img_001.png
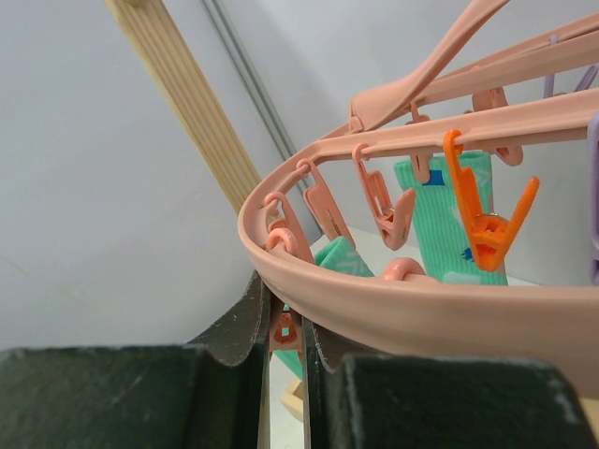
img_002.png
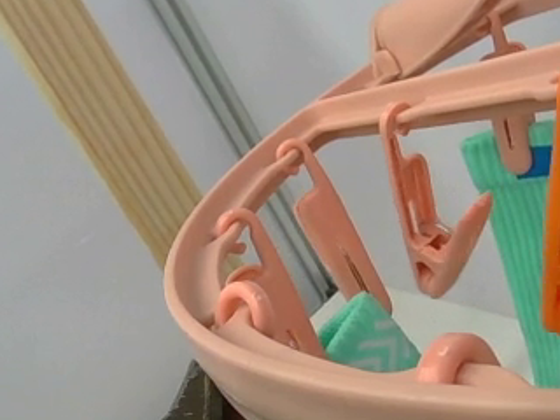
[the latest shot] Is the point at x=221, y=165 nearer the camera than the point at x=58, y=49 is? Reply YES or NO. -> NO
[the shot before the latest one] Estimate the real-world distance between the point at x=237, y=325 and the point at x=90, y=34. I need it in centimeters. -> 73.9 cm
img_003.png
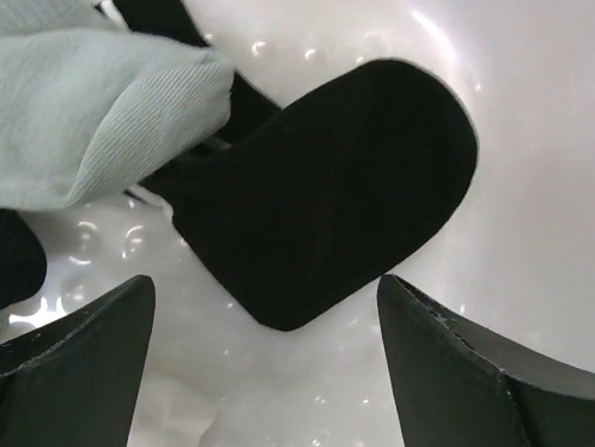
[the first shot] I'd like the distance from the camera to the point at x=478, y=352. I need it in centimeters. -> 7.5 cm
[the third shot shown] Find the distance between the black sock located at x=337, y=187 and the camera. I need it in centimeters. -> 14.2 cm
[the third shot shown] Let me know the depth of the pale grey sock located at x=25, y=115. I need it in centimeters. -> 10.6 cm
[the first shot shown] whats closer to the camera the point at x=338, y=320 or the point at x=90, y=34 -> the point at x=338, y=320
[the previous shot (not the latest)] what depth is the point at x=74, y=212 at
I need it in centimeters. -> 78.0 cm
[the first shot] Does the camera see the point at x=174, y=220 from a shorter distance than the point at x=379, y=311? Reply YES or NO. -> NO
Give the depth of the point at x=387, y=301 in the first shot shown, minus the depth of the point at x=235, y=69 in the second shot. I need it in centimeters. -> -73.3 cm
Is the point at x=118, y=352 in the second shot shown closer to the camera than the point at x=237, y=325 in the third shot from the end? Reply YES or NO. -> NO
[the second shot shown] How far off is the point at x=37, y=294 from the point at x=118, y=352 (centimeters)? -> 12.3 cm
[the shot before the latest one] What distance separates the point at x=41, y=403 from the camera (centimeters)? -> 77.4 cm
